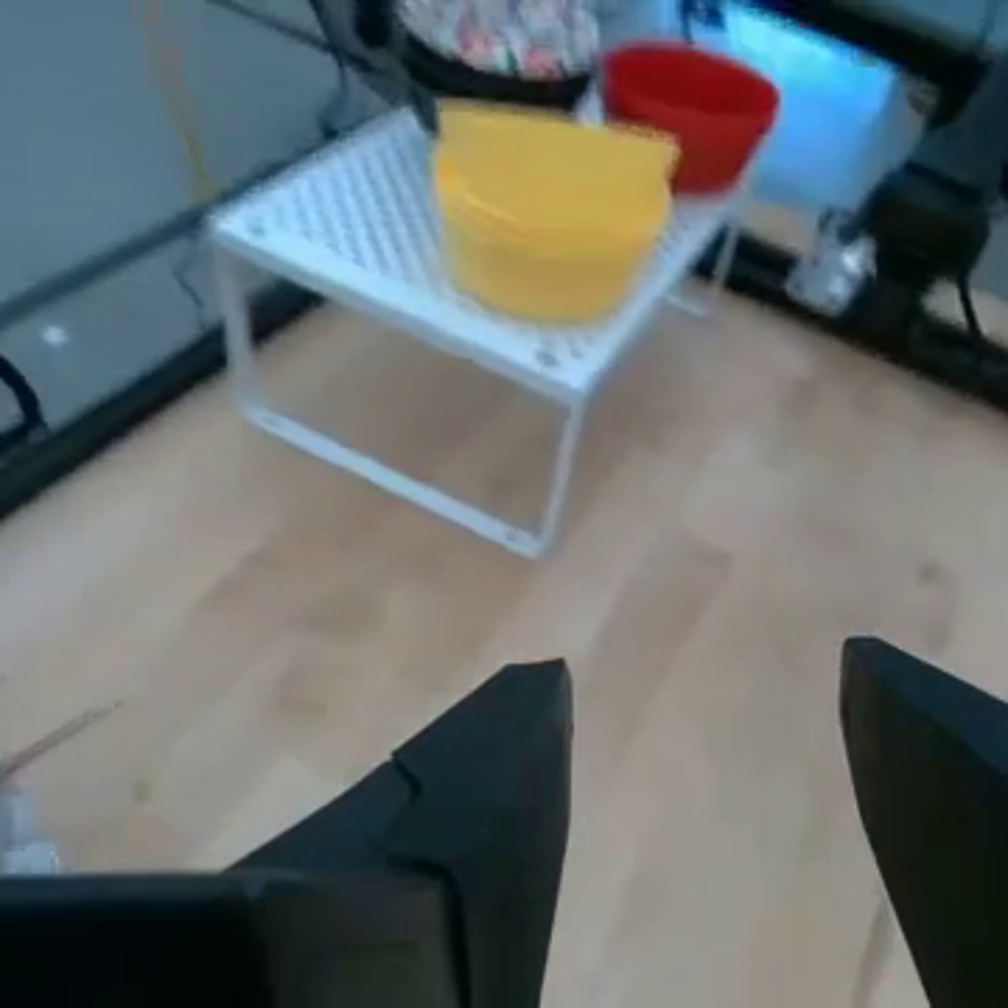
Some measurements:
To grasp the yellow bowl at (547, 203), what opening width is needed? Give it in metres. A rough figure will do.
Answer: 0.11m
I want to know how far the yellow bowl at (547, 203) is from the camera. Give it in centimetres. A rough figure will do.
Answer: 41cm
